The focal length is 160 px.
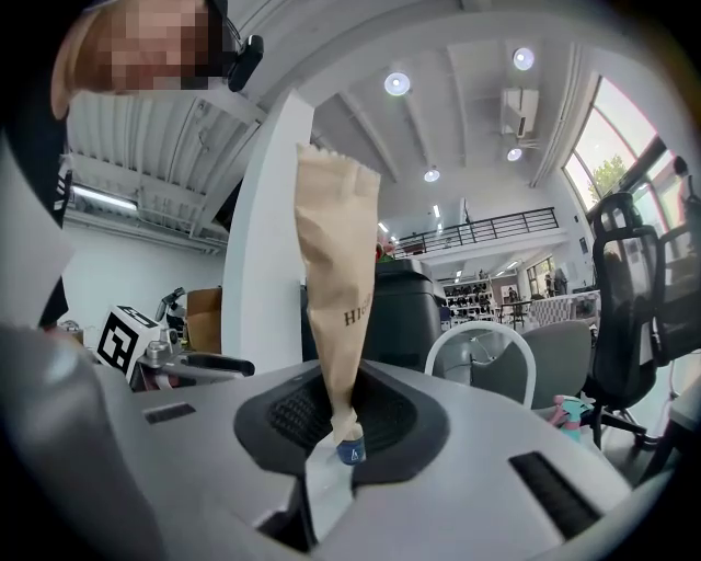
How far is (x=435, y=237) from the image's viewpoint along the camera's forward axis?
536.6 centimetres

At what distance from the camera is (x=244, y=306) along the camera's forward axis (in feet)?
1.49

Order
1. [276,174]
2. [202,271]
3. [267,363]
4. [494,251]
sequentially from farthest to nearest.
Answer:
[494,251] > [202,271] > [276,174] > [267,363]

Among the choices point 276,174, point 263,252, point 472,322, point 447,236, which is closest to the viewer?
point 472,322

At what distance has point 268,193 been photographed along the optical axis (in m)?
0.58

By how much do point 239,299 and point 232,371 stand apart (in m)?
0.36

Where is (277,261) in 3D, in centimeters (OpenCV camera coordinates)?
(-26.6, -6.2, 58.3)

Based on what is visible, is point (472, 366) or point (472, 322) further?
point (472, 366)

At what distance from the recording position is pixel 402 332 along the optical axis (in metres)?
0.51

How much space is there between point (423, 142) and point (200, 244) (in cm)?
647.5

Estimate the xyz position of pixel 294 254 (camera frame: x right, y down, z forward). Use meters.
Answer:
(-0.228, -0.096, 0.658)

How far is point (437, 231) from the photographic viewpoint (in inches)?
209.35

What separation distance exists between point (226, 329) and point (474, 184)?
22.409 ft

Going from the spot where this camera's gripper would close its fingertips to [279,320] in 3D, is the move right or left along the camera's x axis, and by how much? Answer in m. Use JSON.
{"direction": "left", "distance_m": 0.240}

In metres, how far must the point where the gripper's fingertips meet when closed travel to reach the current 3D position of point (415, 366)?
0.48

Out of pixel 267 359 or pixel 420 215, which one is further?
pixel 420 215

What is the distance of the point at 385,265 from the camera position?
0.51m

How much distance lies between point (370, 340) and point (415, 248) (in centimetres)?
590.5

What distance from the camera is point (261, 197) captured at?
54.6cm

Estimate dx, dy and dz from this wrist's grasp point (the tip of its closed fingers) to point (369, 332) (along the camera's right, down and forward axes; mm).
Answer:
(75, 132, 440)

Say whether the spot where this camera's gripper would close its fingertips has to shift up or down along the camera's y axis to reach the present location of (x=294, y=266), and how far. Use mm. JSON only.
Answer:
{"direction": "up", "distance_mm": 99}

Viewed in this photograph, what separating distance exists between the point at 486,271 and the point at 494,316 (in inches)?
62.94

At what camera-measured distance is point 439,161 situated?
14.816 feet

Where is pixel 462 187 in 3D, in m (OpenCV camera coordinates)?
(3.815, -3.044, 4.550)

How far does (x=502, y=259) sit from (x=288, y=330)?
6225 mm

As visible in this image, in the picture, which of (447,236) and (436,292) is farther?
(447,236)

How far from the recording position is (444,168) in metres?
4.59
